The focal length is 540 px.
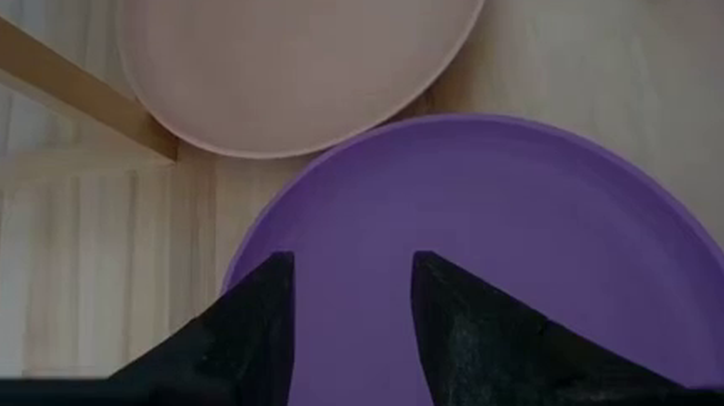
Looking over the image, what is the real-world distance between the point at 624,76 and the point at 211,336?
227 mm

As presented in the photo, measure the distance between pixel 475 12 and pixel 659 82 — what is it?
8.2cm

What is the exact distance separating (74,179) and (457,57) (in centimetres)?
21.9

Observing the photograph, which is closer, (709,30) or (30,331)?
(709,30)

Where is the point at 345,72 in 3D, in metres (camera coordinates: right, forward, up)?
(-0.009, 0.266, 0.064)

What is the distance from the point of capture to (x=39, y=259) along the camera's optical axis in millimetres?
289

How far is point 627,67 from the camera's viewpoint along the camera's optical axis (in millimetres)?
240

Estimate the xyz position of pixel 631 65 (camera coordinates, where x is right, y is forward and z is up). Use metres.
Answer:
(0.114, 0.240, 0.059)

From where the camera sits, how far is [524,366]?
0.07 m

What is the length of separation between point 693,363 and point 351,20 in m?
0.20

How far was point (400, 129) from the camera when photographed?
0.23 m

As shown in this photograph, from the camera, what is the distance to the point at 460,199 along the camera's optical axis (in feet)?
0.77

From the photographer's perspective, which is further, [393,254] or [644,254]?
[393,254]

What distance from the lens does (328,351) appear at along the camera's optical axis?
0.770 ft

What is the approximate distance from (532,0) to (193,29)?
6.98 inches

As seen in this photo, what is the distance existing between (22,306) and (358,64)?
225 mm

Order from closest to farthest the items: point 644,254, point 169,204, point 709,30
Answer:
point 644,254 → point 709,30 → point 169,204

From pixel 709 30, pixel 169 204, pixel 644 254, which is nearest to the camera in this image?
pixel 644 254

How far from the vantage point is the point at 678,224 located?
0.666ft

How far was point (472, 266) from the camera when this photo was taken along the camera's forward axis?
0.23 meters

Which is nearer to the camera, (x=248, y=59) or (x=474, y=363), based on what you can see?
(x=474, y=363)

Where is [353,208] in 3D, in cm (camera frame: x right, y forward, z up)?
(-0.4, 24.3, -0.2)

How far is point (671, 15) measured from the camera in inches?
9.49
